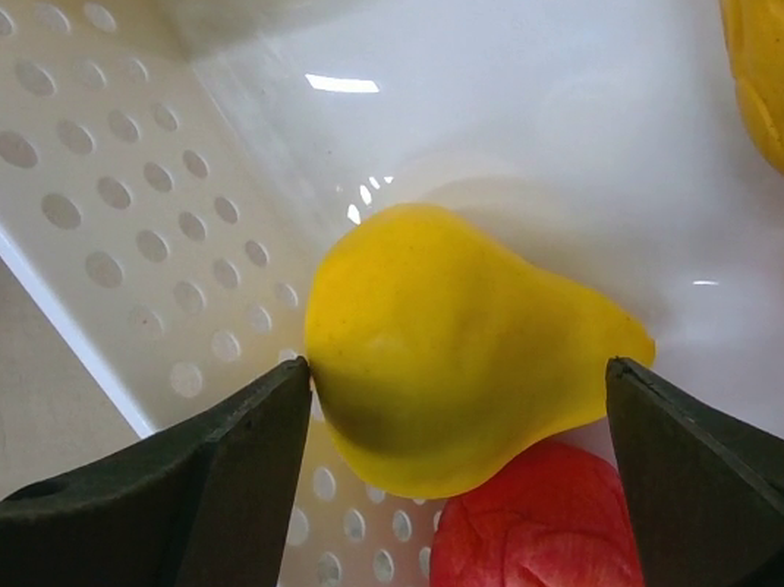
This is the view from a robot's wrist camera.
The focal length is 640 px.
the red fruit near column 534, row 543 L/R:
Right
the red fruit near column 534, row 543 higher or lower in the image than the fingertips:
Lower
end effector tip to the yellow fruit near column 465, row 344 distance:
0.6 inches
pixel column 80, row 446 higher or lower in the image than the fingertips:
Lower
